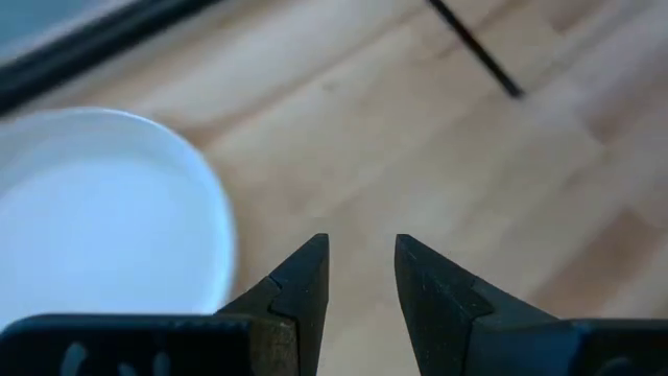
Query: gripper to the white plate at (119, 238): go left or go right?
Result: left
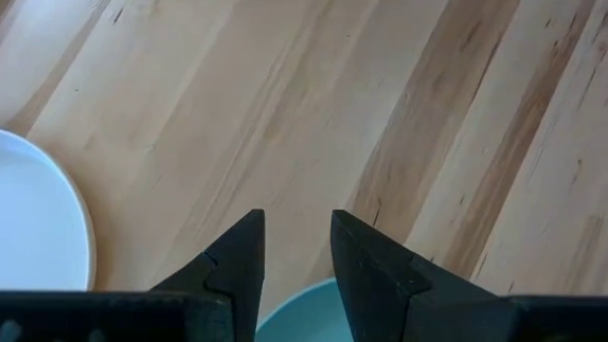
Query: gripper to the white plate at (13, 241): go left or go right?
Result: left
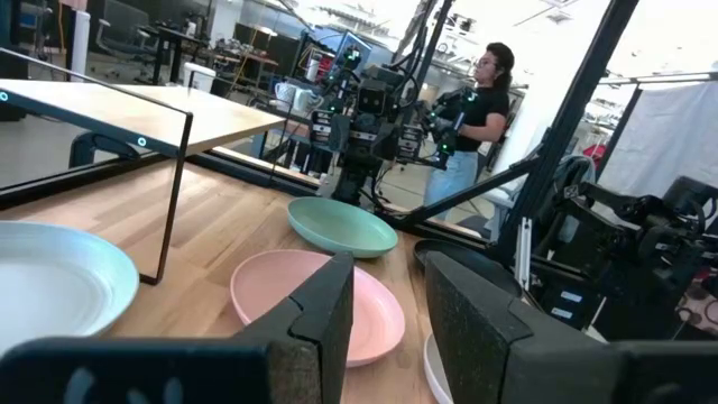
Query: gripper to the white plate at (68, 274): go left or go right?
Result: left
